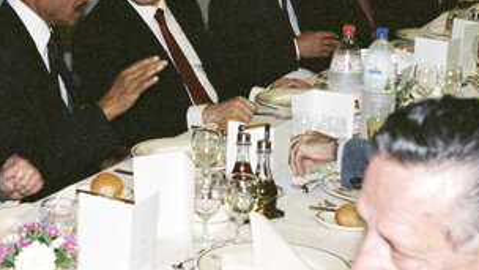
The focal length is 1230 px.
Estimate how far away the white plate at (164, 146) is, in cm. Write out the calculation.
Edges: (131, 148), (191, 144)
Physical span ~ 17.0 cm
Span in the image = sqrt((191 - 131)**2 + (148 - 144)**2) = 60 px
Depth = focal length * physical span / span in the image = 1230 * 17.0 / 60 = 348.5 cm
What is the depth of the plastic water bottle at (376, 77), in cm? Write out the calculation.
Edges: (378, 28), (373, 137)
Physical span ~ 35.2 cm
Span in the image = sqrt((378 - 373)**2 + (137 - 28)**2) = 109 px
Depth = focal length * physical span / span in the image = 1230 * 35.2 / 109 = 397.2 cm
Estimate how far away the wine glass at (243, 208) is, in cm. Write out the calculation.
Edges: (240, 173), (238, 236)
Physical span ~ 14.4 cm
Span in the image = sqrt((240 - 238)**2 + (236 - 173)**2) = 63 px
Depth = focal length * physical span / span in the image = 1230 * 14.4 / 63 = 281.1 cm
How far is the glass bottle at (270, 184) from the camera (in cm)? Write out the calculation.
Edges: (259, 141), (272, 219)
Physical span ~ 19.4 cm
Span in the image = sqrt((272 - 259)**2 + (219 - 141)**2) = 79 px
Depth = focal length * physical span / span in the image = 1230 * 19.4 / 79 = 302.1 cm
